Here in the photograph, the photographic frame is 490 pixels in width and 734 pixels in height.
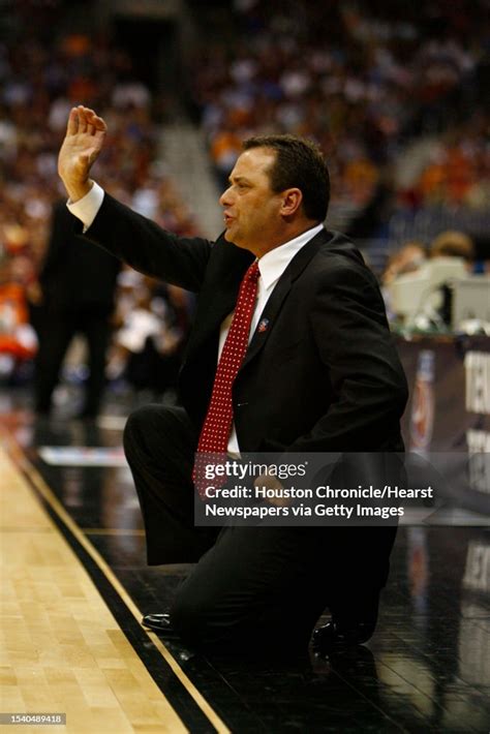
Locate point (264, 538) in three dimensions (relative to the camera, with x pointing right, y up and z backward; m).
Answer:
(0.06, -0.49, -7.92)

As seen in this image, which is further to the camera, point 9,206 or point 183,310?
point 9,206

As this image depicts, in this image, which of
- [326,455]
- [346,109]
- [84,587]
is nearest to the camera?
[326,455]

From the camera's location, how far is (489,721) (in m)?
6.88

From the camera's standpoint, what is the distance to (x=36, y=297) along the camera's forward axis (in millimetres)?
28187

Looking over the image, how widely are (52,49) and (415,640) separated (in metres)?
36.8

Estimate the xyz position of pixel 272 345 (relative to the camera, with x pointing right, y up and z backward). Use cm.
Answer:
(8, 6, -810)

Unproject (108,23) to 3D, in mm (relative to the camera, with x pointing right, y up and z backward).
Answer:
(-2413, 6054, -48406)

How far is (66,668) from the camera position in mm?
7637

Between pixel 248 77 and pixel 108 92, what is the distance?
3086mm

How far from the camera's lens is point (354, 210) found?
4037 centimetres

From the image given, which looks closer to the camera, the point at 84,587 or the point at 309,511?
the point at 309,511

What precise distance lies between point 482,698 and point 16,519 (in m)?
5.93

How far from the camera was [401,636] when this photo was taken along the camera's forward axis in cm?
877

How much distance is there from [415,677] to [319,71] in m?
38.8

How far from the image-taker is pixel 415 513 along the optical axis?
14633 millimetres

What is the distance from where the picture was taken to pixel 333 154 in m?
41.8

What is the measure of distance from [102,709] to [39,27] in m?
39.8

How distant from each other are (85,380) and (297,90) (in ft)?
62.1

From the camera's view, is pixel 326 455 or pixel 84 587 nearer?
pixel 326 455

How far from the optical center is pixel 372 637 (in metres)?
8.73

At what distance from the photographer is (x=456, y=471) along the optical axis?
14461 mm

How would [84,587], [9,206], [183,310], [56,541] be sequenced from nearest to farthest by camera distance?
[84,587]
[56,541]
[183,310]
[9,206]
